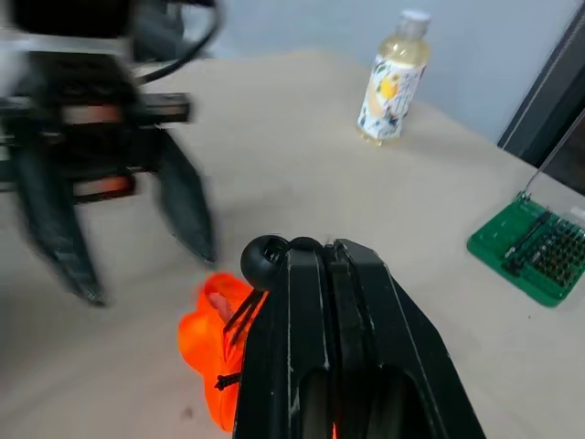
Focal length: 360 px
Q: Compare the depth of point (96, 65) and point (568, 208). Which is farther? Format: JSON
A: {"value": "point (568, 208)"}
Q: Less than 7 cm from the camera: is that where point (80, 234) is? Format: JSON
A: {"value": false}
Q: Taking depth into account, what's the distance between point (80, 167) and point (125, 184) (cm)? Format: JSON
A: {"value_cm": 2.3}
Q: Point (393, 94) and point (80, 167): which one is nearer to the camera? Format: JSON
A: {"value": "point (80, 167)"}
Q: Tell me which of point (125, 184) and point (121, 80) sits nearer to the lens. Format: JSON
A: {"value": "point (121, 80)"}
